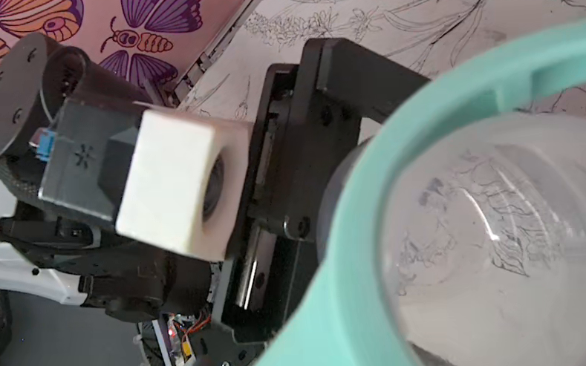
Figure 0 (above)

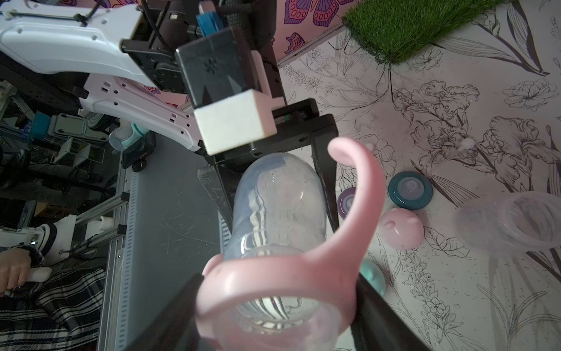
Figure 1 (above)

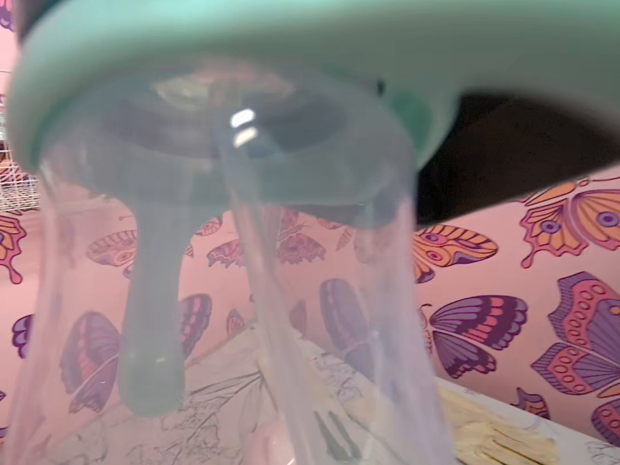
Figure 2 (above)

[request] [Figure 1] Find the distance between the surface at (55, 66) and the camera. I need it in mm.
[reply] Roughly 245 millimeters.
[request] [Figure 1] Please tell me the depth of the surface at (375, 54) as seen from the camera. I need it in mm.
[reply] Roughly 487 millimeters.
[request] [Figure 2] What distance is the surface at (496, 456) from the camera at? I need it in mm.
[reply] Roughly 553 millimeters.
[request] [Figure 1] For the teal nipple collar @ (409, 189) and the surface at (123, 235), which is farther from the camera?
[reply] The surface at (123, 235).
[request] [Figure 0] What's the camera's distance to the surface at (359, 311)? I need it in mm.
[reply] Roughly 72 millimeters.
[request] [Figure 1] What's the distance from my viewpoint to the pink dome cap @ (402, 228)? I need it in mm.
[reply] Roughly 319 millimeters.
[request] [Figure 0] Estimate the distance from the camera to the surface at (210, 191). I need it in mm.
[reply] Roughly 120 millimeters.
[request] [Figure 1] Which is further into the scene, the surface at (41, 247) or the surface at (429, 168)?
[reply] The surface at (41, 247).
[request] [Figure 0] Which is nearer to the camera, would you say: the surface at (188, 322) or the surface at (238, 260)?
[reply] The surface at (238, 260).
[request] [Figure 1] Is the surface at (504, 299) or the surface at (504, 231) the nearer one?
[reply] The surface at (504, 231).
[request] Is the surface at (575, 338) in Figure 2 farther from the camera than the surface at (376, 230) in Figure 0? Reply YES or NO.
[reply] YES.
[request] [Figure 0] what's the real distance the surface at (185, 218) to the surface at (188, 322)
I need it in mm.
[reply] Roughly 436 millimeters.
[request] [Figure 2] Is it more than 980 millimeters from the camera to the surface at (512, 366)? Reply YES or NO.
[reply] NO.
